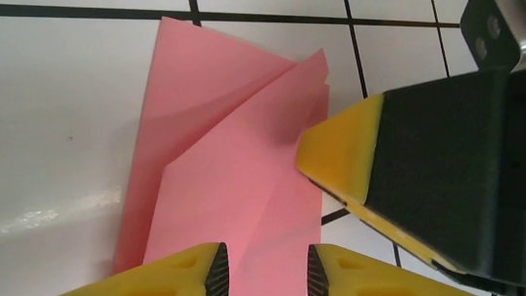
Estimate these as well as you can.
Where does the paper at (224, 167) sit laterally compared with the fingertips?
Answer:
left 1.7 centimeters
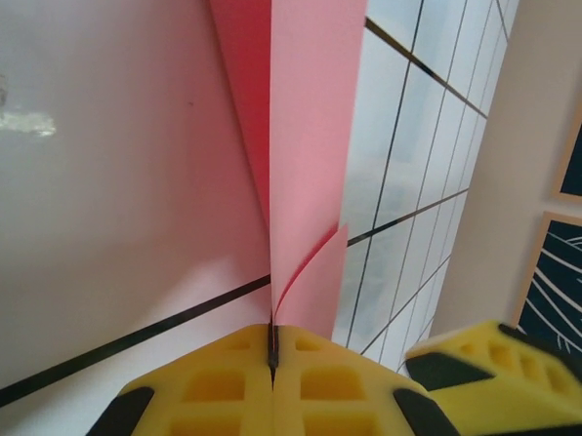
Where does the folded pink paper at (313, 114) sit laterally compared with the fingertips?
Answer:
right 1.4 centimeters
